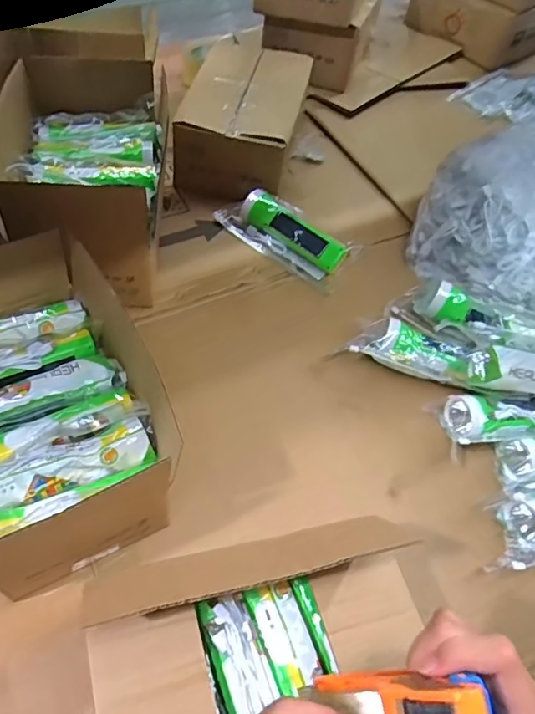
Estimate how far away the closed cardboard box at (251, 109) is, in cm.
92.5
